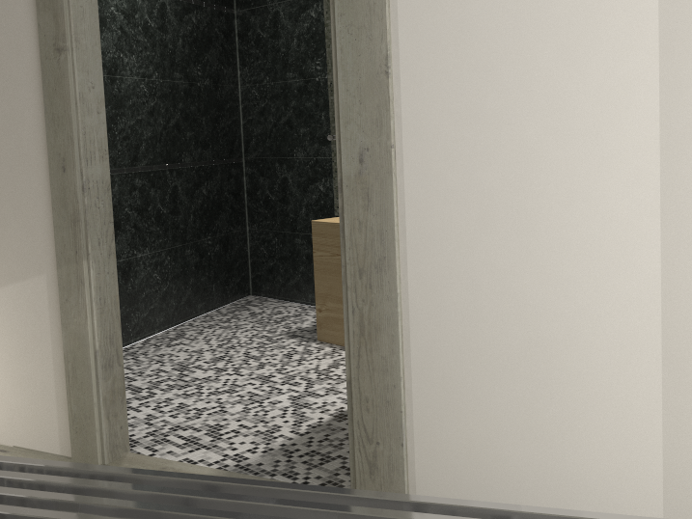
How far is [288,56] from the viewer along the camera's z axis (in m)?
6.02

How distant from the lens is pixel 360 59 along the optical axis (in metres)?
2.52

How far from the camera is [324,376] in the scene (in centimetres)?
439

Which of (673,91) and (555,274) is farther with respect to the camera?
(555,274)

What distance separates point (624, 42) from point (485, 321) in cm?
89

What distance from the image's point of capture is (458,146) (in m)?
2.45

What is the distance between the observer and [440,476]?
263cm

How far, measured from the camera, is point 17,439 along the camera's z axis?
3644 millimetres

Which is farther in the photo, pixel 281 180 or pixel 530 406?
pixel 281 180

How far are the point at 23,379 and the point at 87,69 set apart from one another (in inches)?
50.9

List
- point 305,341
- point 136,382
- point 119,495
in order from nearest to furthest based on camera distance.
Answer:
point 119,495 < point 136,382 < point 305,341

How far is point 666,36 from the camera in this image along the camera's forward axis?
2.19m

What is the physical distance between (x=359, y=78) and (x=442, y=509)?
141cm

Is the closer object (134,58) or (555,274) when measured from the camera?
(555,274)

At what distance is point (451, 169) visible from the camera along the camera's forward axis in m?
2.47

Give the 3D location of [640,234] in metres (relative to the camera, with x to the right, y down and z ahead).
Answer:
(0.82, -0.07, 2.30)

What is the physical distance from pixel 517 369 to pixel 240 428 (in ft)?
5.21

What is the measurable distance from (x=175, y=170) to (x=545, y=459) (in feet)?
12.6

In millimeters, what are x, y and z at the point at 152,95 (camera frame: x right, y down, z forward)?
(-1227, -1049, 5461)

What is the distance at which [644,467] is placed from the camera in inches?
94.3

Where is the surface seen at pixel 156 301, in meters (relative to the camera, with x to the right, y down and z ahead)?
(-1.21, 0.26, 5.56)

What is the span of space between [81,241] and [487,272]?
5.30 ft

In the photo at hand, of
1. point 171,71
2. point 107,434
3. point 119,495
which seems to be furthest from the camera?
point 171,71
